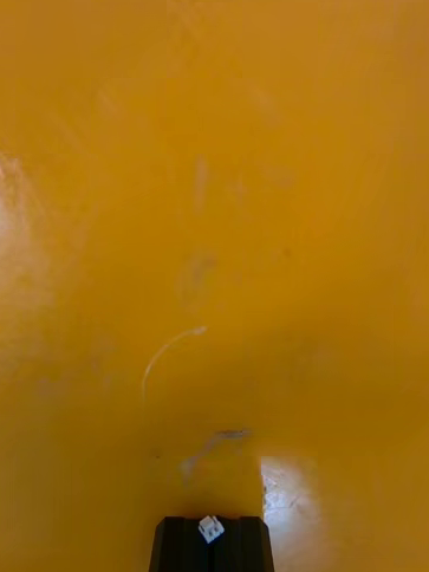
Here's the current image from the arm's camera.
In this picture, how far from the camera is point (218, 364)? [centimeters]

9.1 centimetres

Estimate the distance that separates point (375, 374) and point (40, 239). [centimeters]

6.8 centimetres

Is point (97, 376) less than 4.6 centimetres away from where the picture was taken? Write 1 for yes and 0 for no.

0

Estimate how far from the lens point (40, 239) is. [centimeters]

8.4 centimetres

depth from camera for point (50, 227)
[centimeters]

8.3 centimetres

Straight-line distance, point (385, 2) to point (218, 364)? [centimeters]

6.7 centimetres

Distance of point (375, 374) from the lens? [centimeters]

9.1 centimetres

More than 10 centimetres between the camera and point (385, 2)? Write 1 for yes and 0 for no.

0

